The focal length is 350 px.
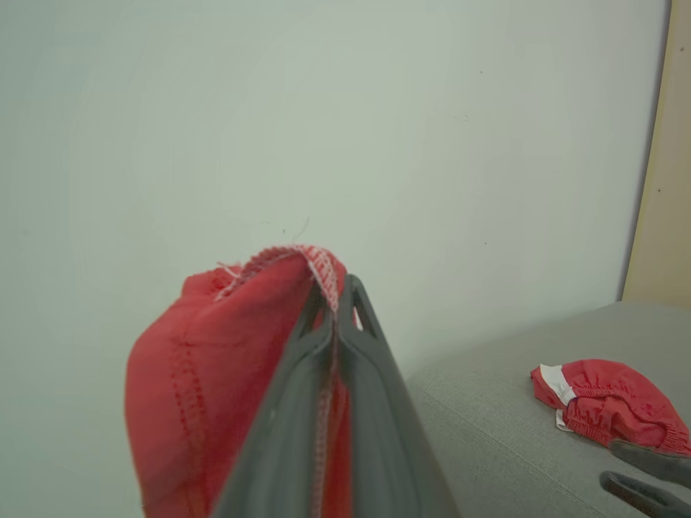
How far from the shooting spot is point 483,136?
0.842 meters

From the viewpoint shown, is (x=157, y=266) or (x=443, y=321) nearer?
(x=157, y=266)

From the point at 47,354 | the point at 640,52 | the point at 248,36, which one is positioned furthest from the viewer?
the point at 640,52

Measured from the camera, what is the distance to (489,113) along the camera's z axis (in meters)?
0.836

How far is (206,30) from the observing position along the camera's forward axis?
49.5cm

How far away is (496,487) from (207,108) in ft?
2.283

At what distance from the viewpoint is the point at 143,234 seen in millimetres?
501

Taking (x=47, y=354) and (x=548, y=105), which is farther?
(x=548, y=105)

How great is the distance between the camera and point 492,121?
84.7 cm

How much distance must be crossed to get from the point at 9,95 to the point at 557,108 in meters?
1.178

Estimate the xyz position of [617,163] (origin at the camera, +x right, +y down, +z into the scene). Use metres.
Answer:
(0.961, -0.338, 1.238)

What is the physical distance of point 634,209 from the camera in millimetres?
1386

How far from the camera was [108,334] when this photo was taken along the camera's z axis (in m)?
0.493

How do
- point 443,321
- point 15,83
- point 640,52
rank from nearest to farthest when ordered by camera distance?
1. point 15,83
2. point 443,321
3. point 640,52

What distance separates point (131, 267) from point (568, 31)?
120.1cm

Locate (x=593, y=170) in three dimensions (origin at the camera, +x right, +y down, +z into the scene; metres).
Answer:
(0.812, -0.292, 1.151)

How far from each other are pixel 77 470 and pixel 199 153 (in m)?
0.538

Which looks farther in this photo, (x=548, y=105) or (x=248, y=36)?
(x=548, y=105)

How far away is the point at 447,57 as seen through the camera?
2.421ft

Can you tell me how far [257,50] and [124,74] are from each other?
0.648 feet

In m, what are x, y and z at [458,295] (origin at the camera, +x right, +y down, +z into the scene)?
(0.292, 0.095, 0.903)

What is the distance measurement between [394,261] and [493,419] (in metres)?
0.364

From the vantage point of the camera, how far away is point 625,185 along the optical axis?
4.287ft
